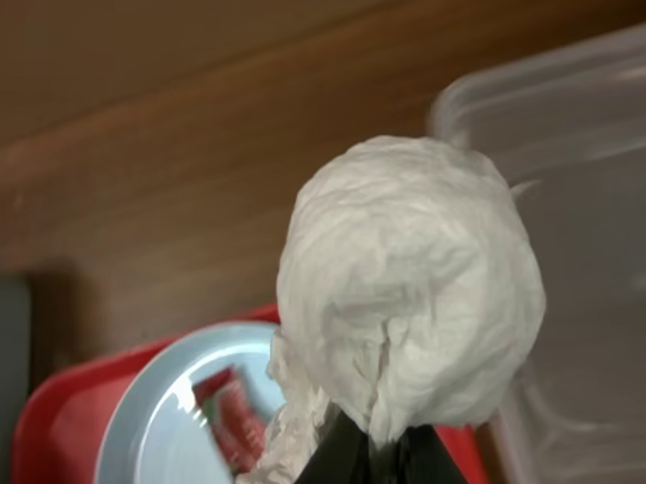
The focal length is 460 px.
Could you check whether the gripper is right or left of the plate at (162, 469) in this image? Right.
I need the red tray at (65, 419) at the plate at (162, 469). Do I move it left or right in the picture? Right.
